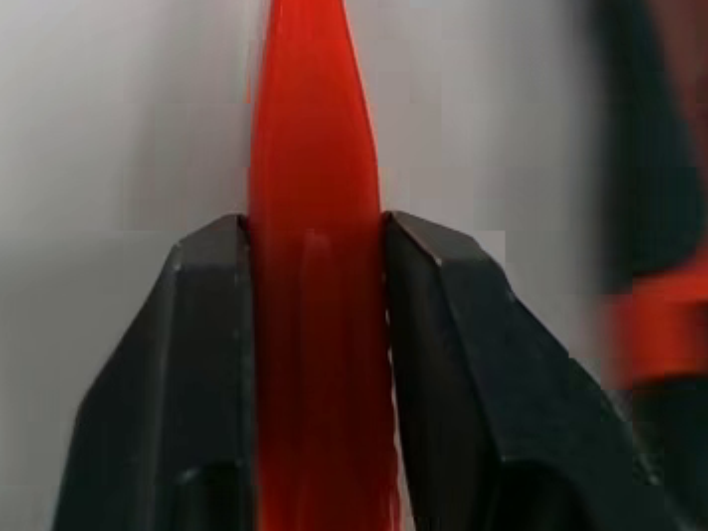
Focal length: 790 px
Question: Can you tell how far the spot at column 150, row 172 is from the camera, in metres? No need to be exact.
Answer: About 0.10m from the camera.

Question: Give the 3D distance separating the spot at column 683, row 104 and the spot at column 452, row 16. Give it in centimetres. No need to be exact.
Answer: It comes to 3cm.

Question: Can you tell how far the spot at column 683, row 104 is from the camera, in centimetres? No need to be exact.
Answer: It's about 11cm away.

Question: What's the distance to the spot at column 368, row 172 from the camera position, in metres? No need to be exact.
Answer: It's about 0.10m away.

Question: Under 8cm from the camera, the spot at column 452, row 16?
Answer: No.

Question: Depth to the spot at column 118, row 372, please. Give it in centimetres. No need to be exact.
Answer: It's roughly 7cm from the lens.

